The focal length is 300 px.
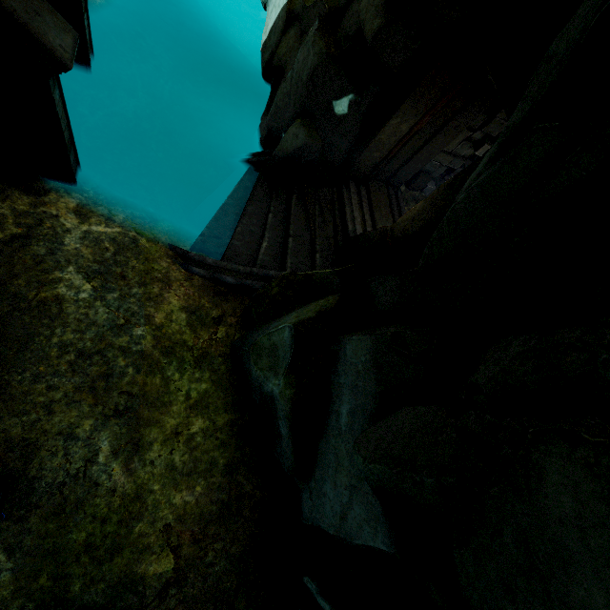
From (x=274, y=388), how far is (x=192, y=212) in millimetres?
5726

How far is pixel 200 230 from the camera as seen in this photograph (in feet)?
25.0

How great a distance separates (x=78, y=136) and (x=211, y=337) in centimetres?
587

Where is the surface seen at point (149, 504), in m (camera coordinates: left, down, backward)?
(2.35, 3.00, -4.59)

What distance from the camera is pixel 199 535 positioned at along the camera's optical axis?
15.5ft

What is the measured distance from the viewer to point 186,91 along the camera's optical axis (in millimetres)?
9188

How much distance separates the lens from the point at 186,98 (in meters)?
9.09

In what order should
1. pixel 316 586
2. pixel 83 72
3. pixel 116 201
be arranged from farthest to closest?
pixel 83 72, pixel 116 201, pixel 316 586

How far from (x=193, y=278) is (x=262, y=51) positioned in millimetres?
8292

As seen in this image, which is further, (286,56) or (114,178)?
(286,56)

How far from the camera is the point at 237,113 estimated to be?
9.87m

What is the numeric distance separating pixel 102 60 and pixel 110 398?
876 centimetres

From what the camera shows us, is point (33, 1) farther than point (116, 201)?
No

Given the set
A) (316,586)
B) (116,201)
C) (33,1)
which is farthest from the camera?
(116,201)

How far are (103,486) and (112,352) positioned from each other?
6.56 feet

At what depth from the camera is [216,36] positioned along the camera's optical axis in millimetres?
10547

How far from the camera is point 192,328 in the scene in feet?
19.3

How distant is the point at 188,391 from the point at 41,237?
377 centimetres

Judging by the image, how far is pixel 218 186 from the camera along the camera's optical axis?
862 cm

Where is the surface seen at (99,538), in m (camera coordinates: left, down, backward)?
(2.86, 3.25, -4.25)

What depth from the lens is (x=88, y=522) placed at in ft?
14.0

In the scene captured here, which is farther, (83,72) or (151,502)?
(83,72)

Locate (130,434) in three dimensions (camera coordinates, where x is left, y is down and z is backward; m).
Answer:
(2.76, 2.04, -4.81)
